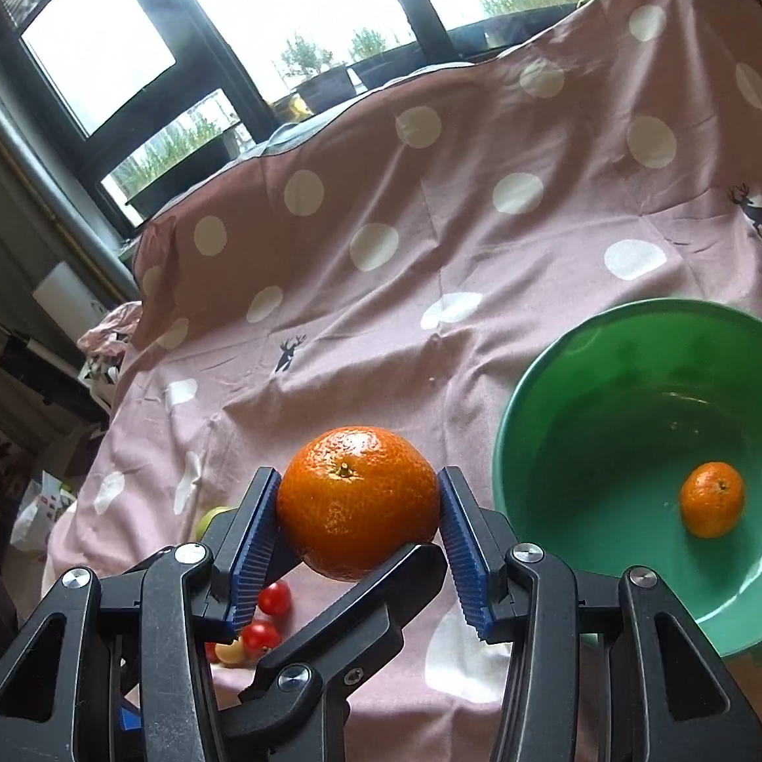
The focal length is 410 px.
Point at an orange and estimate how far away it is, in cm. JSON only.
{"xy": [357, 492], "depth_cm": 9.6}
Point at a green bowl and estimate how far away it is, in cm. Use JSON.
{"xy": [656, 389], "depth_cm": 22.8}
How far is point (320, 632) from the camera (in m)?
0.075
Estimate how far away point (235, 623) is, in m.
0.067
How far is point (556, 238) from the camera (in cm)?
39.6
